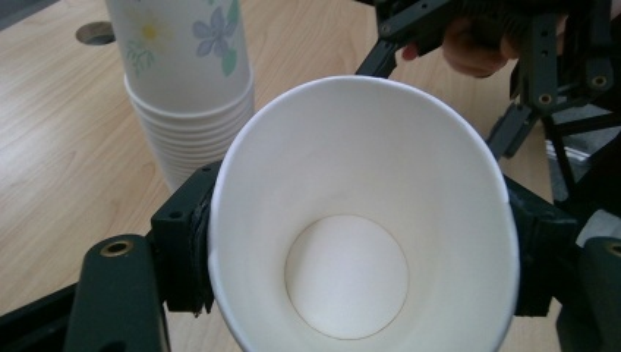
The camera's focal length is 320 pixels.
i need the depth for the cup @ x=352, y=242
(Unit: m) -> About 0.12 meters.
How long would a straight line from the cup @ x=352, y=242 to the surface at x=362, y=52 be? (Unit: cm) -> Best guess: 34 centimeters.
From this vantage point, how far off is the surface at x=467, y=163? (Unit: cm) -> Roughly 8 centimeters from the viewpoint.
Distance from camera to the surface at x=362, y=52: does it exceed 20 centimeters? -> yes
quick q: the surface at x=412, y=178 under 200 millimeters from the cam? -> yes
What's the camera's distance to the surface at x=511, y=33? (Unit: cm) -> The surface at x=511, y=33 sits about 17 centimeters away.
